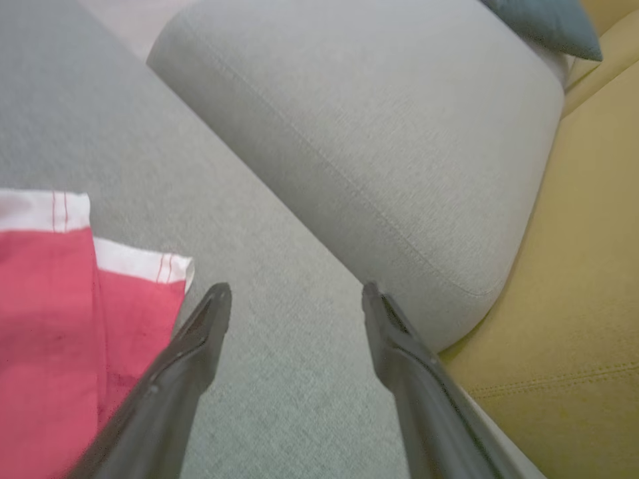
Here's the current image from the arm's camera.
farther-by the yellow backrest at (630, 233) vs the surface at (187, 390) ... 29.4 cm
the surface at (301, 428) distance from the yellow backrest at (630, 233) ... 40.4 cm
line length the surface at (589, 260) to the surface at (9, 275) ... 49.7 cm
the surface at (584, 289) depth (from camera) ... 34.5 cm
